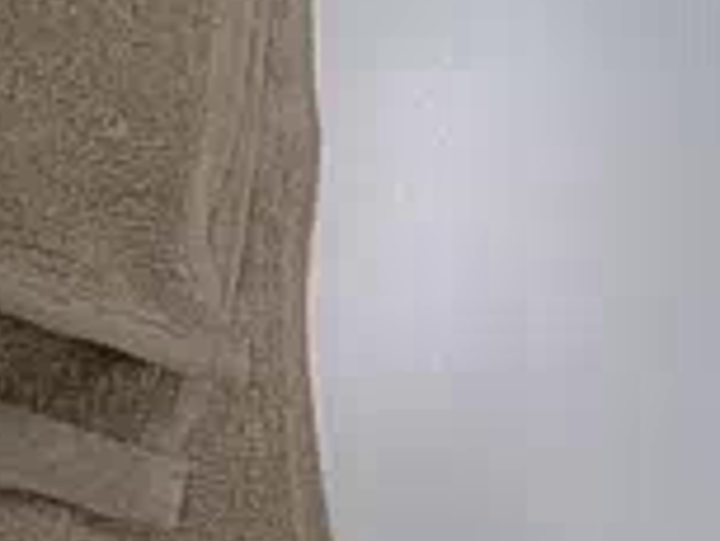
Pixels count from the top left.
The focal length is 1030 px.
point (223, 190) depth (centimetres) = 25.5
camera depth of point (482, 54) (centimetres) = 34.6
further back: point (96, 58) or point (449, 77) = point (449, 77)
